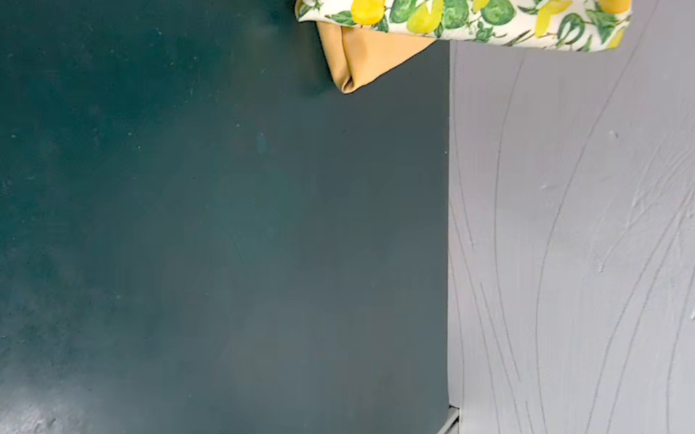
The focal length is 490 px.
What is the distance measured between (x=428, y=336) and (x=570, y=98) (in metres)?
0.277

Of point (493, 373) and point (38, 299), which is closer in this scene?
point (38, 299)

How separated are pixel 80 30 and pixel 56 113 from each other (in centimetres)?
3.8

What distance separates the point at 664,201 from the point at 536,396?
9.30 inches

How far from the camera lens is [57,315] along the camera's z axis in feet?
0.609

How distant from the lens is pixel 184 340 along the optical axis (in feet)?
0.834

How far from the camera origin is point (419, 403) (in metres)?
0.573

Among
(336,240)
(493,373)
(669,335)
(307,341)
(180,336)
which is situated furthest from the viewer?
(493,373)

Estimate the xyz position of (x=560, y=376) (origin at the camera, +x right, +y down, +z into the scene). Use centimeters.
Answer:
(23.4, 17.8, 65.1)

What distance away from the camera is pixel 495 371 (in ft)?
2.214

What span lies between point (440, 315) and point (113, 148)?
1.578ft

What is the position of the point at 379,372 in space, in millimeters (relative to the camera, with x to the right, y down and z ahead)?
(26, 139, 481)

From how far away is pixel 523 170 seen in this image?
64.1 centimetres

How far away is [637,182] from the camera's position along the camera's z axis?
61.1 centimetres

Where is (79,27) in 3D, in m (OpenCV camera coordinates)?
(-0.118, -0.080, 0.203)

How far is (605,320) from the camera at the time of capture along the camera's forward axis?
0.630 meters

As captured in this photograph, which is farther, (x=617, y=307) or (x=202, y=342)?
(x=617, y=307)

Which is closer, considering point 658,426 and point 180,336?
point 180,336

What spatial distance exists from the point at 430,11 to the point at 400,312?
0.267m

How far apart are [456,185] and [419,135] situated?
0.125 meters

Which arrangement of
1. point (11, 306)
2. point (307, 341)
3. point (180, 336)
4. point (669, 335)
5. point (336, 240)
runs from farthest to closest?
point (669, 335) → point (336, 240) → point (307, 341) → point (180, 336) → point (11, 306)

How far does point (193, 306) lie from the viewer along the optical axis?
26.2 cm

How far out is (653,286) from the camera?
612 mm
